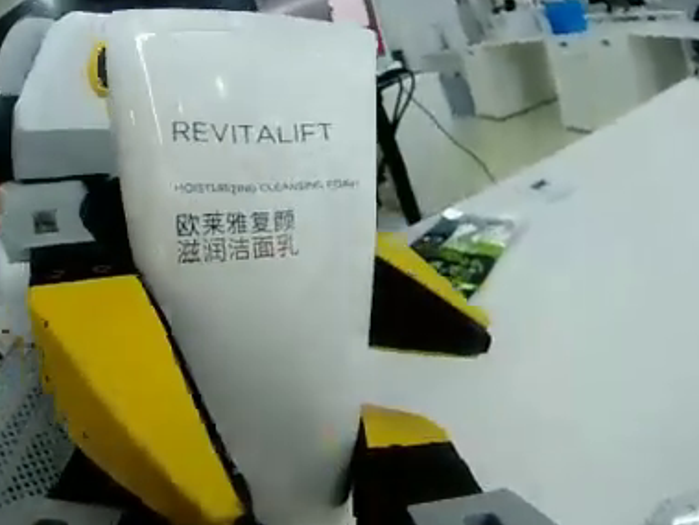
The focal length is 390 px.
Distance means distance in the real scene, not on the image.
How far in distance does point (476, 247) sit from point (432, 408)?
0.198 metres

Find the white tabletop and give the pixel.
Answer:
(666, 284)

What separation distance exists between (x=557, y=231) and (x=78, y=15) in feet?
1.380

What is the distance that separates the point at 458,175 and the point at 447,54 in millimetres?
2306

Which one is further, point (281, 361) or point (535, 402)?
point (535, 402)

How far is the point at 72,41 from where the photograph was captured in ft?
0.298

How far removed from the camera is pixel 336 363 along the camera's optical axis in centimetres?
7.5

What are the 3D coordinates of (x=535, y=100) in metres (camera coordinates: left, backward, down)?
(-1.920, -3.313, -1.518)

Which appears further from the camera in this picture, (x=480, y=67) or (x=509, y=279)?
(x=480, y=67)

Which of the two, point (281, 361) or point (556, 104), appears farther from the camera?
point (556, 104)

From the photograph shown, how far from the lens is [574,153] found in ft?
1.684

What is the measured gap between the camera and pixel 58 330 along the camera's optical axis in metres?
0.047

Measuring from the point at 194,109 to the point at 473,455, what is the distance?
0.744 ft

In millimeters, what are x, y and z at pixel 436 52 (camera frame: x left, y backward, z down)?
(-1098, -3933, -2336)

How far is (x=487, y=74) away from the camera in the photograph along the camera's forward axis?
3.146 m

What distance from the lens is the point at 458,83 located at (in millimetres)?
3749

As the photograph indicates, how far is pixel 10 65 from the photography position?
0.091m

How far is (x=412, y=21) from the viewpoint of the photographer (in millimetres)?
3821
